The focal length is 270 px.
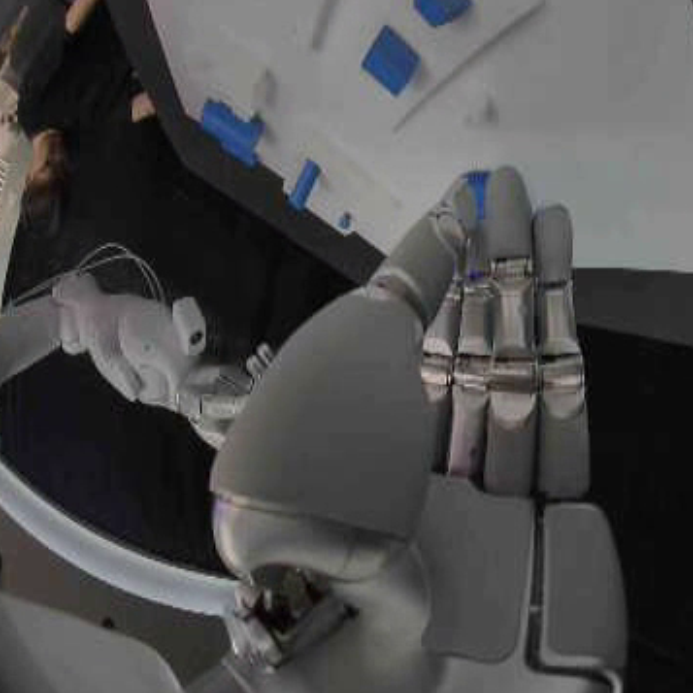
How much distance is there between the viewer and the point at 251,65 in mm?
140

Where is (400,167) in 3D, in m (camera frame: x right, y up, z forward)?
(0.039, 0.109, 0.178)

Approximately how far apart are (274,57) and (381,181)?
0.119m

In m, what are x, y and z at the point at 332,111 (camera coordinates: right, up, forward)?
(-0.014, 0.132, 0.157)

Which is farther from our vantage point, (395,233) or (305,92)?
(395,233)

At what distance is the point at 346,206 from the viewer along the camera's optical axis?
0.279 metres

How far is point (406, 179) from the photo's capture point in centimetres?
18.9

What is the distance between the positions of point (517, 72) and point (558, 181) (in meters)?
0.064

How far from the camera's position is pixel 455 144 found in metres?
0.131

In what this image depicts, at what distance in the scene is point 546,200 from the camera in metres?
0.124

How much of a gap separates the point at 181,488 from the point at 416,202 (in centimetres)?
159.8

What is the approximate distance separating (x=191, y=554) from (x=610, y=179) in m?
1.995

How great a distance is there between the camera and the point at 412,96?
108mm

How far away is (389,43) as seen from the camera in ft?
0.263

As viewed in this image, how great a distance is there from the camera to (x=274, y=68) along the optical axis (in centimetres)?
14.1

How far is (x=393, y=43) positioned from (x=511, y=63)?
5.3 centimetres

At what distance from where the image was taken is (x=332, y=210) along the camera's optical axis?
305mm

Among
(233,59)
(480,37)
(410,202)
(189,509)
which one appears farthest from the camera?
(189,509)

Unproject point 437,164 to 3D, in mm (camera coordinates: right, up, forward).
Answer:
(61, 101, 155)

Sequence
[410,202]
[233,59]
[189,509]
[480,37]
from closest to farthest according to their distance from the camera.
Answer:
1. [480,37]
2. [233,59]
3. [410,202]
4. [189,509]

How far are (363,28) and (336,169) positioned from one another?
12.5 cm

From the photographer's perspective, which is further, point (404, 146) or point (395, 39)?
point (404, 146)

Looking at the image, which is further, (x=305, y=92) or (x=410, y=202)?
(x=410, y=202)
